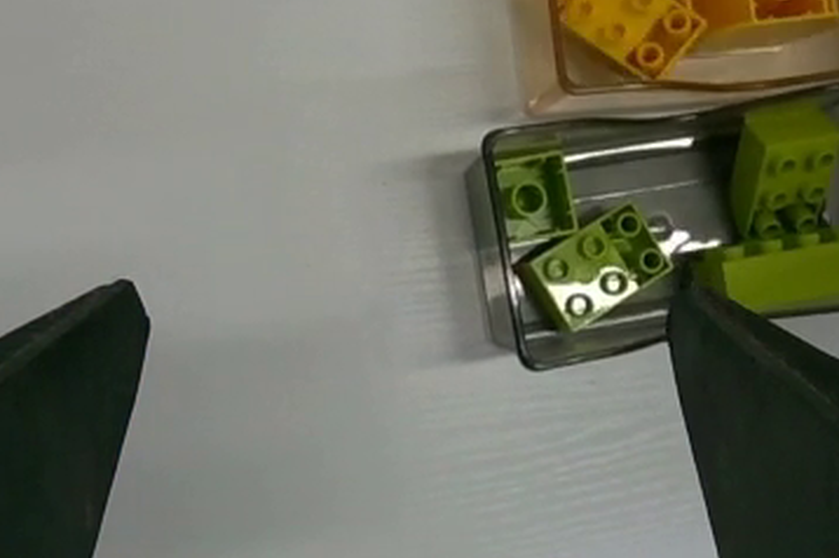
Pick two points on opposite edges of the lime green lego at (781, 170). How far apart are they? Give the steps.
Real size ≈ 3.7 cm
Edge pixels: (737, 161), (831, 181)
Size in the image = √((831 − 737)² + (181 − 161)²) = 96 px
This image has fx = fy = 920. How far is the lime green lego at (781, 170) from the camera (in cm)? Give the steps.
Distance from the camera = focal length × real size / size in the image = 920 × 3.7 / 96 = 35.5 cm
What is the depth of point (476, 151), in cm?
36.8
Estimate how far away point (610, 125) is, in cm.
34.6
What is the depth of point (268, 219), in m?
0.35
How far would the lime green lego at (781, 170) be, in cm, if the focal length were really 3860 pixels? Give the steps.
Distance from the camera = focal length × real size / size in the image = 3860 × 3.7 / 96 = 148.8 cm
